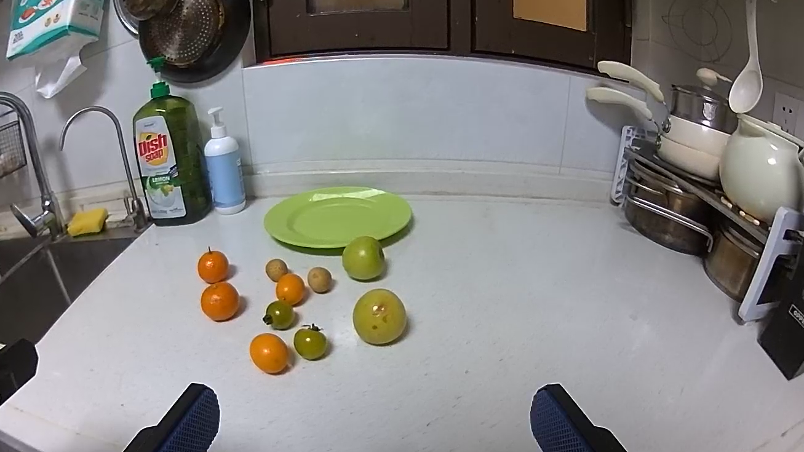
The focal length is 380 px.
Putting the green apple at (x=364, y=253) and the small orange at (x=221, y=301) in a lunchbox without changing their sideways order in the image, on which side does the green apple end up: left or right? -> right
Which way would a fan aimed from the small orange at (x=221, y=301) at the green apple push the air, left or right as seen by the camera? -> right
